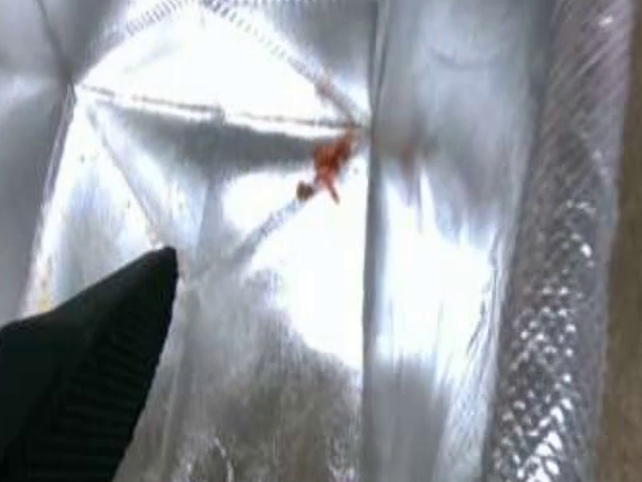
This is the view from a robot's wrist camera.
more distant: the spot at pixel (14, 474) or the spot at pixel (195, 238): The spot at pixel (195, 238)
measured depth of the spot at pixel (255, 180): 37 cm
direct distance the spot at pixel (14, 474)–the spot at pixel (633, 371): 32 cm
